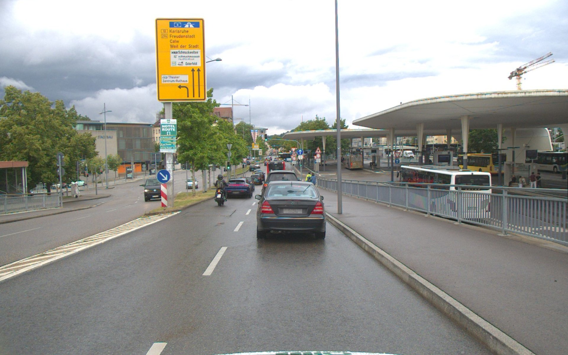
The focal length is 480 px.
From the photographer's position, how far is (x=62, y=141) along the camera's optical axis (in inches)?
2042

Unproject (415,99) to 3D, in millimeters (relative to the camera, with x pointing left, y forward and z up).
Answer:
(-9344, 35195, 5279)

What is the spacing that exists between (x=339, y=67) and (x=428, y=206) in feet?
18.8

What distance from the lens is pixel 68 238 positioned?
43.2 feet

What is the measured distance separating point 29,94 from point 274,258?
164 ft

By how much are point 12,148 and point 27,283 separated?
47.7m

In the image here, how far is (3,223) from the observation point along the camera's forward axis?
20.3 metres

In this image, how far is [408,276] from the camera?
703 centimetres

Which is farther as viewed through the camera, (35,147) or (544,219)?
(35,147)

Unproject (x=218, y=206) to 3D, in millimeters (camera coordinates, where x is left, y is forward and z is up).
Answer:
(3503, 23917, -1511)

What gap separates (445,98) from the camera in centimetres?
3210

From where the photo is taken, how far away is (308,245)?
34.9 ft

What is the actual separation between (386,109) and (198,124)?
61.9ft

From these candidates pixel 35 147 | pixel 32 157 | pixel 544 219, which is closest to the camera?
pixel 544 219

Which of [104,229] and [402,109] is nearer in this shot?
[104,229]

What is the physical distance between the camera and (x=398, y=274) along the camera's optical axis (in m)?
7.54

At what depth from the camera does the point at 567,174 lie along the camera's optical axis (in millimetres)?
64112

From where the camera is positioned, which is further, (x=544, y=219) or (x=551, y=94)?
(x=551, y=94)

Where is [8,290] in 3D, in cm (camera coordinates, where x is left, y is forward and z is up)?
(378, 645, -149)

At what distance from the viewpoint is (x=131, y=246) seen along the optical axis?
1055 centimetres

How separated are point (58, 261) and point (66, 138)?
4783 centimetres

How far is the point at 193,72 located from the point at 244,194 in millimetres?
12304

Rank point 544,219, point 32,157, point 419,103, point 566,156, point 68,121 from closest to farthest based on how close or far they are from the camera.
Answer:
1. point 544,219
2. point 419,103
3. point 32,157
4. point 68,121
5. point 566,156
